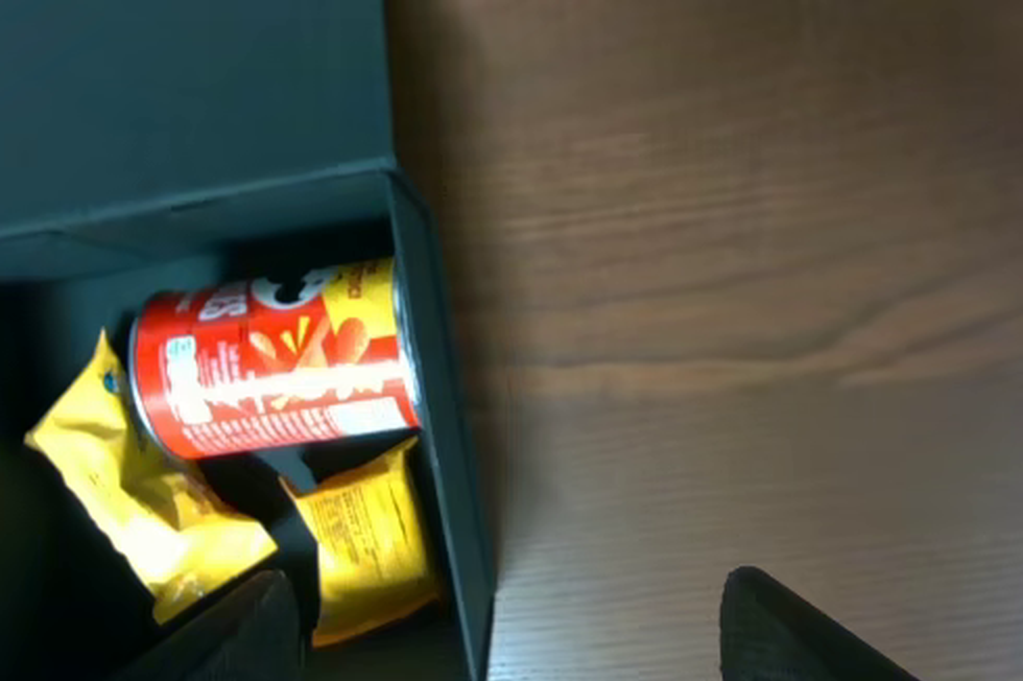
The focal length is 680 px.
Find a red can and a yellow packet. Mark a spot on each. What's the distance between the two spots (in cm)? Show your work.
Red can: at (270, 366), depth ≈ 23.7 cm
Yellow packet: at (360, 512), depth ≈ 27.4 cm
Offset in the image plane ≈ 6.3 cm
Depth offset = 27.4 - 23.7 = 3.7 cm
Total distance = sqrt(offset in the image plane^2 + depth offset^2) = sqrt(6.3^2 + 3.7^2) = 7.3 cm
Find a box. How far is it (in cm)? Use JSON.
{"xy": [122, 149], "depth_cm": 23.9}
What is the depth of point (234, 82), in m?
0.24
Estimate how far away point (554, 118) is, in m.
0.30
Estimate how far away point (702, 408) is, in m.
0.30
